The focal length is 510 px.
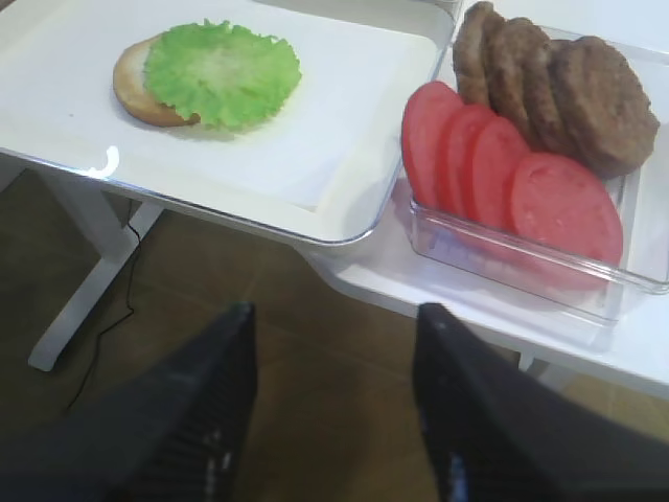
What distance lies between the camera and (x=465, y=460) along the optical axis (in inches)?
3.21

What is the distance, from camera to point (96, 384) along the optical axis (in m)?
1.054

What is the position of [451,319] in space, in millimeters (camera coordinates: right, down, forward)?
(24, 18, 108)

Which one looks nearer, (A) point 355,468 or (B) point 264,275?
(A) point 355,468

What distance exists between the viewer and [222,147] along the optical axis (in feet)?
1.192

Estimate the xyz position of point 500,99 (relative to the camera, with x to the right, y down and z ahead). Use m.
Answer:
(0.098, -0.082, 0.310)

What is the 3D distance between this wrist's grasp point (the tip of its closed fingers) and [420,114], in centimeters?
17.8

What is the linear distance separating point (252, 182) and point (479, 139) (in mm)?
151

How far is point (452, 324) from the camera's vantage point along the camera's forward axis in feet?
0.343

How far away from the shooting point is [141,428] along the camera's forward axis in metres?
0.065

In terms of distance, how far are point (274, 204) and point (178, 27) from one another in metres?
0.185

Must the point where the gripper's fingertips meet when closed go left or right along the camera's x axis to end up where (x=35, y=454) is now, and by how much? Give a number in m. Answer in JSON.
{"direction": "left", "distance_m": 0.033}

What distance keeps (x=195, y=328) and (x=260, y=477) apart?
0.333 m

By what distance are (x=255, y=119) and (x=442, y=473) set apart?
31.1cm

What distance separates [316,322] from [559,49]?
2.849 feet

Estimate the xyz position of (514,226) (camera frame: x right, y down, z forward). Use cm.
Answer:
(9.5, -0.5, 27.4)

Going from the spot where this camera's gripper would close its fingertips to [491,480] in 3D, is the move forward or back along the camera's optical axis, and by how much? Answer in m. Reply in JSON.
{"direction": "back", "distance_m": 0.054}

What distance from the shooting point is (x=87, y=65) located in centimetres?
41.8

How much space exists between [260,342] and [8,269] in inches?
25.95

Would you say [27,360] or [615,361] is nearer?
[615,361]

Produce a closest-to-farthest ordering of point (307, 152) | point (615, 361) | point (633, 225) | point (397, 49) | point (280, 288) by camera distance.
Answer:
point (615, 361) → point (633, 225) → point (307, 152) → point (397, 49) → point (280, 288)

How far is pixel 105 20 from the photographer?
1.481 feet

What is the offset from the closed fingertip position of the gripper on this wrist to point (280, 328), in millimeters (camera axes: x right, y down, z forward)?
(-123, 177, 981)

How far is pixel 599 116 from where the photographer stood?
0.305 meters

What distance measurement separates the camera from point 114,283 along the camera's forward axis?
3.871 feet

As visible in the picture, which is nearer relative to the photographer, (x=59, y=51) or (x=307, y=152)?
(x=307, y=152)

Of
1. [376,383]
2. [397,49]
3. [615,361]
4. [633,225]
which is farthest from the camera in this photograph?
[376,383]
